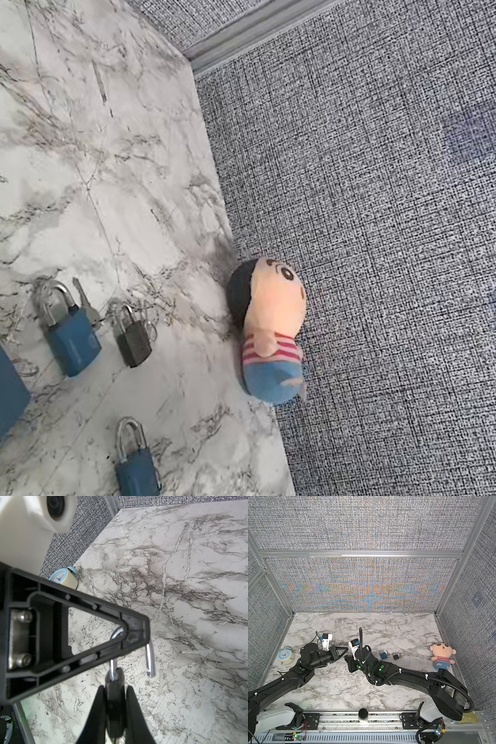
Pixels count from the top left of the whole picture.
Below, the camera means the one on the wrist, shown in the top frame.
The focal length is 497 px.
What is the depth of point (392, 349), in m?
0.711
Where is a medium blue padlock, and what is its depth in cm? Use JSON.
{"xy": [71, 343], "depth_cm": 34.7}
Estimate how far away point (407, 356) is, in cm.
70.2
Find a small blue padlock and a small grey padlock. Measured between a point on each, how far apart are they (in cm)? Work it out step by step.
Small blue padlock: at (137, 480), depth ≈ 37.0 cm
Small grey padlock: at (135, 343), depth ≈ 42.3 cm
Gap across the image ≈ 8.6 cm
Depth gap = 42.3 - 37.0 = 5.3 cm
Total distance = √(gap across the image² + depth gap²) = √(8.6² + 5.3²) = 10.1 cm
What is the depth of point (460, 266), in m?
0.678
